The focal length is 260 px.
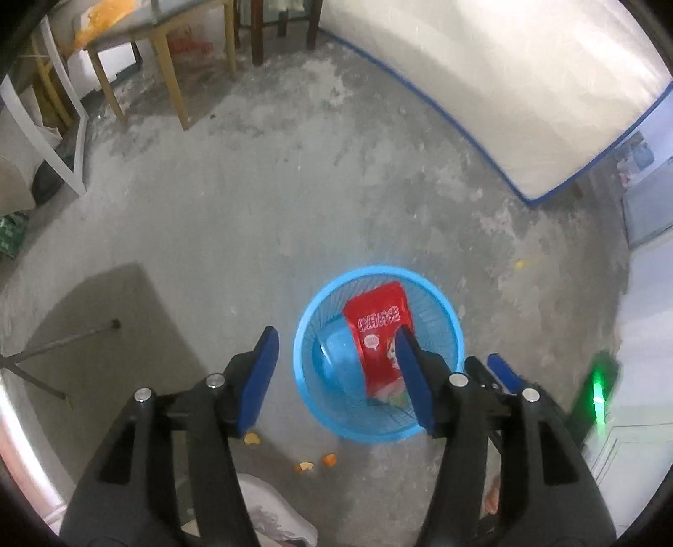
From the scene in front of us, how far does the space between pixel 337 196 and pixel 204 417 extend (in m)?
0.625

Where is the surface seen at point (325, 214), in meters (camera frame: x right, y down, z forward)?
(-0.032, -0.130, 0.621)

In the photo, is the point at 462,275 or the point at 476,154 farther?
the point at 476,154

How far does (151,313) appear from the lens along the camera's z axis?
480mm

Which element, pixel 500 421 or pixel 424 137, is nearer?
pixel 500 421

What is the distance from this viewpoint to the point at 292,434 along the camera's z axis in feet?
1.511

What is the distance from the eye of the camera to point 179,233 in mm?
545

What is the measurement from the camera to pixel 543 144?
0.585 meters

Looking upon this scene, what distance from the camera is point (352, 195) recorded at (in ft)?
2.131

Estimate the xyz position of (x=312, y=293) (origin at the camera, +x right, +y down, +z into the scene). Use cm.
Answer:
(-5.7, 5.4, 56.1)

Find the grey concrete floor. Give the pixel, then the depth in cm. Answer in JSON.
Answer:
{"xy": [295, 189], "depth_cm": 62.7}

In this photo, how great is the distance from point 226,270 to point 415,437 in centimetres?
58.7

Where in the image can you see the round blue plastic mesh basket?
(307,324)

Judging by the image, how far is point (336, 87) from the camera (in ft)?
2.579

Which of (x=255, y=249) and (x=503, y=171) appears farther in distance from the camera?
(x=503, y=171)

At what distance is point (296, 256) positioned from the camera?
579 millimetres

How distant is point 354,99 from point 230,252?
67.8cm

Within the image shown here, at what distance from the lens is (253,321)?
1.710ft

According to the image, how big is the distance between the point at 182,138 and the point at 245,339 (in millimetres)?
636
